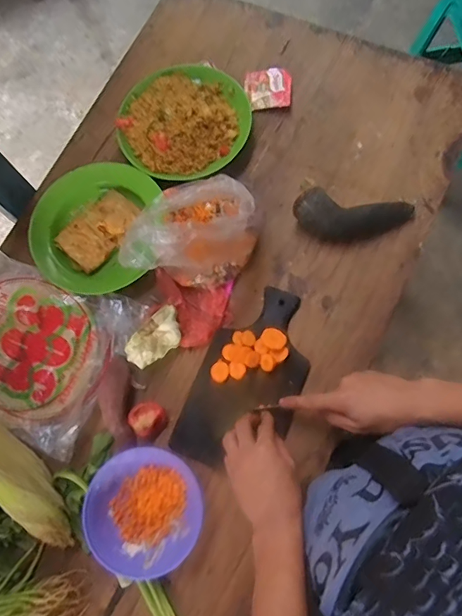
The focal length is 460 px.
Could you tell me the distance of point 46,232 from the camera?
0.74m

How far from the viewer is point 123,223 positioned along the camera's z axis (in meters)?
0.72

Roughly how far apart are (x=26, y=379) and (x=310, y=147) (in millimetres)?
587

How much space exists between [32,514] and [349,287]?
1.737ft

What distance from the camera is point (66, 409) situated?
65.8cm

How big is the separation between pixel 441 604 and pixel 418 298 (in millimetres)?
1512

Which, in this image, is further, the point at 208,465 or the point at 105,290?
the point at 105,290

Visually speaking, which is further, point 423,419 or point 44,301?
point 44,301

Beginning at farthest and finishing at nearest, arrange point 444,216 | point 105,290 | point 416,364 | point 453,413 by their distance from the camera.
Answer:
point 444,216, point 416,364, point 105,290, point 453,413

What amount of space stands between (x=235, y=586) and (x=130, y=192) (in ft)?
1.98

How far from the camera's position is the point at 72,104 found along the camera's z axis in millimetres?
2137

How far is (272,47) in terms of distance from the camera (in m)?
0.86

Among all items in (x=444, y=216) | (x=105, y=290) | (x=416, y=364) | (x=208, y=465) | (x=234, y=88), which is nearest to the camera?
(x=208, y=465)

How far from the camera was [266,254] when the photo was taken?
2.345 feet

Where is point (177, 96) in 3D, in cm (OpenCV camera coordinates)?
(-9.0, -35.5, 76.4)

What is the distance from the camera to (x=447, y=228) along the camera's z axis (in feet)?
5.56

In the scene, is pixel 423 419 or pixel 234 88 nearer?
pixel 423 419

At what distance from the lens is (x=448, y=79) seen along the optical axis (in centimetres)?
80.4

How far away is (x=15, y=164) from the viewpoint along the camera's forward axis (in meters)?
2.01

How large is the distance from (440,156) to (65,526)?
797 millimetres

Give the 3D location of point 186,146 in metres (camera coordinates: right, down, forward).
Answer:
(-0.072, -0.262, 0.743)

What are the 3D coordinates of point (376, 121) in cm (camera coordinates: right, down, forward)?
(25.0, -32.1, 78.5)

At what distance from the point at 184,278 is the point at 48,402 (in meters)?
0.27
